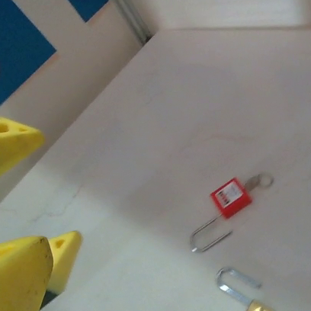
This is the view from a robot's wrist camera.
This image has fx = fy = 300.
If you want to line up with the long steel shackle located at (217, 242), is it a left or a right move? right
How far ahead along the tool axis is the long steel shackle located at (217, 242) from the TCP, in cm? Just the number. 22.8
